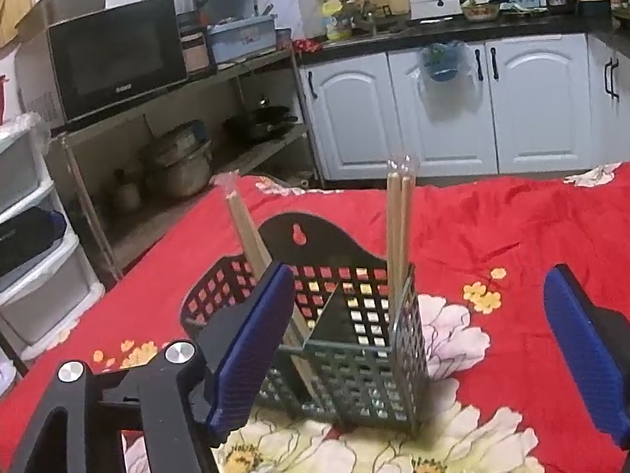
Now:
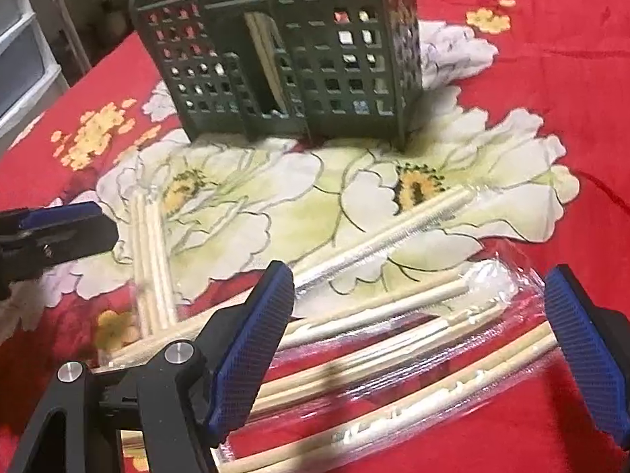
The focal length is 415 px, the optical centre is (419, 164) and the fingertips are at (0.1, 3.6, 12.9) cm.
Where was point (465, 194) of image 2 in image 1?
out of view
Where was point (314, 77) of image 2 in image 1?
[344, 395]
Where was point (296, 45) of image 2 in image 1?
[329, 378]
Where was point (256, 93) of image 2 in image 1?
[293, 390]
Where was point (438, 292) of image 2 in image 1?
out of view
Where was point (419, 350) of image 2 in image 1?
out of view
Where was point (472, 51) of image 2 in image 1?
[468, 346]
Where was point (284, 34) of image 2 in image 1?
[319, 371]
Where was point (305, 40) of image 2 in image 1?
[336, 375]
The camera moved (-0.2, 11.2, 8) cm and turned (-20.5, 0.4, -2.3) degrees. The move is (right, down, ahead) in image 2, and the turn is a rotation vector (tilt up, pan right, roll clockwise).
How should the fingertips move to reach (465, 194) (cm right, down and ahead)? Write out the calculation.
Same point in image 1: out of view, so can't triangulate
Depth ≈ 20.2 cm
Right of the camera = (x - centre x) × depth / focal length = (465 - 419) × 20.2 / 415 = 2.2 cm
Down from the camera = (y - centre y) × depth / focal length = (194 - 164) × 20.2 / 415 = 1.5 cm
Offset = (right, down, depth) - fingertips = (2.2, 1.5, 20.2) - (0.1, 3.6, 12.9) = (2.1, -2.1, 7.3) cm
Would the fingertips close on that exact spot? no
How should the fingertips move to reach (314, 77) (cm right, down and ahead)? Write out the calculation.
Same point in image 1: (344, 395)
Lens distortion: too large to triangulate
Depth ≈ 22.4 cm
Right of the camera ≈ -5.9 cm
Down from the camera ≈ -4.9 cm
Offset = (right, down, depth) - fingertips = (-5.9, -4.9, 22.4) - (0.1, 3.6, 12.9) = (-6.0, -8.5, 9.5) cm
Would the fingertips close on that exact spot? no
